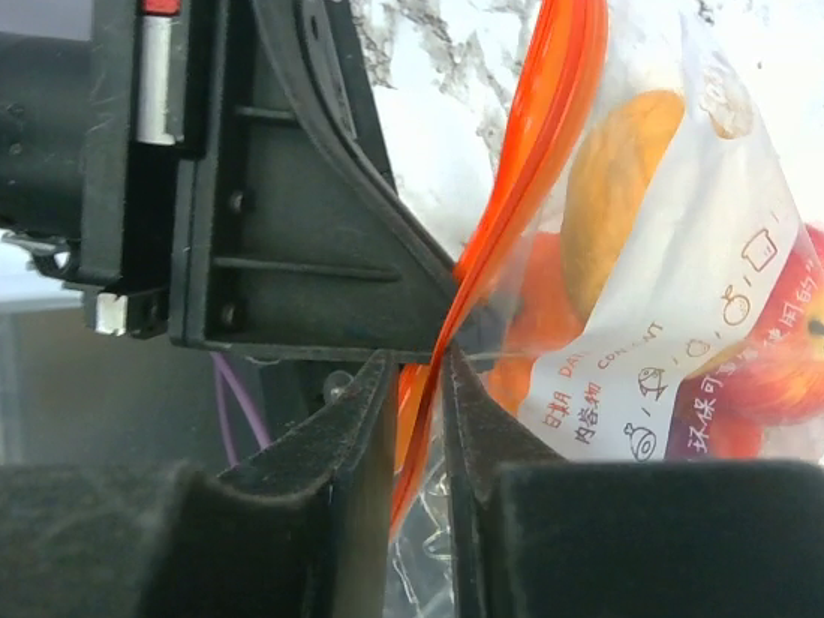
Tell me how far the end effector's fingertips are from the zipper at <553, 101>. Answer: 71mm
